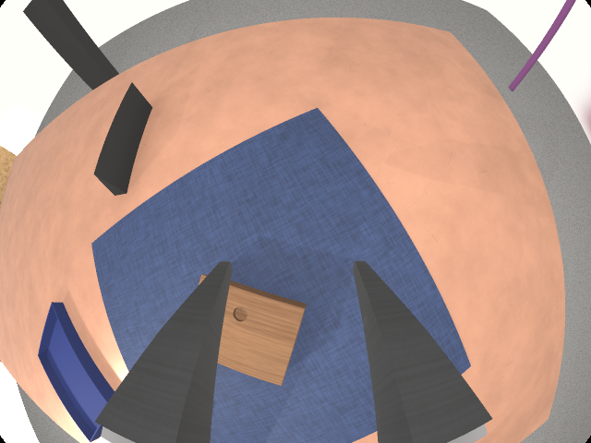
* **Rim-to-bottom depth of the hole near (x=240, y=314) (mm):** 4 mm
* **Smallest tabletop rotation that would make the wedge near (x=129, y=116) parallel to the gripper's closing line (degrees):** 88°
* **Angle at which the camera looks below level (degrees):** 74°
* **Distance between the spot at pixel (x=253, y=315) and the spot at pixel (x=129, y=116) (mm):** 278 mm
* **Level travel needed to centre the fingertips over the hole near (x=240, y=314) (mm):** 52 mm
